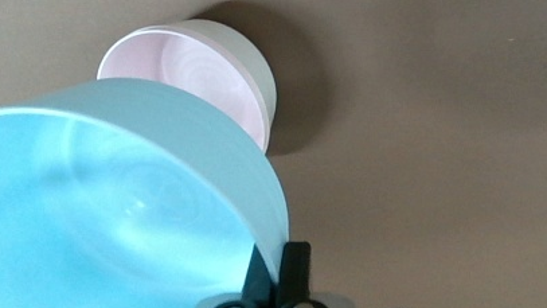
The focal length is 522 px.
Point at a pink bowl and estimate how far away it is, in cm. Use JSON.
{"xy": [199, 71], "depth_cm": 33.9}
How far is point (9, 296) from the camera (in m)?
0.17
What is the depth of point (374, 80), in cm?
33.9
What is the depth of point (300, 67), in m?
0.35
